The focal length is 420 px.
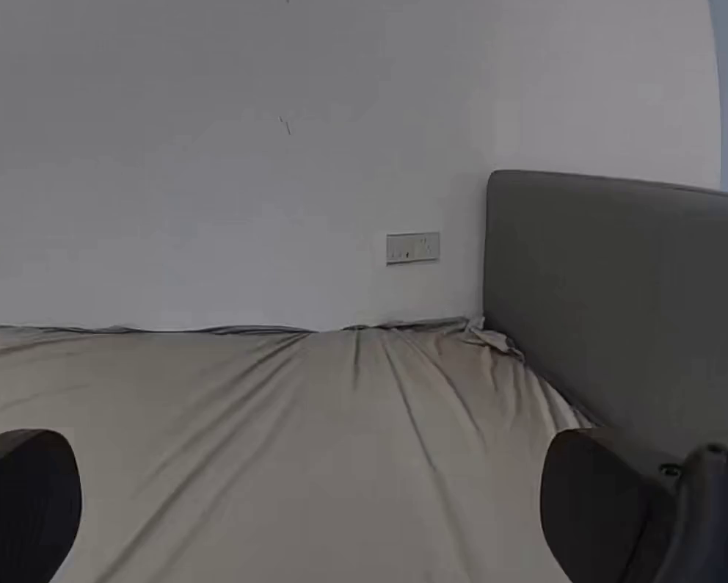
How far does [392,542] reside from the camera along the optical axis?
568 millimetres

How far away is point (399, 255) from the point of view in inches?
52.67

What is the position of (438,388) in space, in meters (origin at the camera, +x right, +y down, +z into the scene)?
(0.184, 0.239, 1.005)

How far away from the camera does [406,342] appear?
126.8cm

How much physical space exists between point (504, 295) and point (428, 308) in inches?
11.01

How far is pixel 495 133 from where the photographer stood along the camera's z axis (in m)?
1.27

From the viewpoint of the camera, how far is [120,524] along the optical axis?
0.53 meters

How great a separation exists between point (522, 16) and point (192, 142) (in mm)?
1063

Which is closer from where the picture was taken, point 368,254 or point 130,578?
point 130,578

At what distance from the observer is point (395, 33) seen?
1117 mm

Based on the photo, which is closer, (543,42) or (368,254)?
(543,42)

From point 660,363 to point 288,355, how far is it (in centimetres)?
91.7

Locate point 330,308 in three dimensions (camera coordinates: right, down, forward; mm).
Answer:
(-107, 57, 1351)

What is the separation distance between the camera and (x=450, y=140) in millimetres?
1251

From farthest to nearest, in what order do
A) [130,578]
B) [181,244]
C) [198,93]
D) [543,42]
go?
[181,244] > [198,93] > [543,42] > [130,578]

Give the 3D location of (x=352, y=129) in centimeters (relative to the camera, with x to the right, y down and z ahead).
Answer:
(-2.7, -48.4, 118.8)

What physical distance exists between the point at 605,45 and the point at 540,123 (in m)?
0.33

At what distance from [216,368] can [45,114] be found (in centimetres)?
97.7

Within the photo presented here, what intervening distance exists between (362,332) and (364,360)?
0.667 ft

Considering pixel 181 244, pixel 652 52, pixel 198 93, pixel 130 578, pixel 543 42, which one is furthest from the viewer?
pixel 181 244

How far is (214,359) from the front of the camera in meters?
1.12

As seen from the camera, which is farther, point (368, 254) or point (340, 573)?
point (368, 254)

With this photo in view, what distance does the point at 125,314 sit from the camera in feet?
4.03
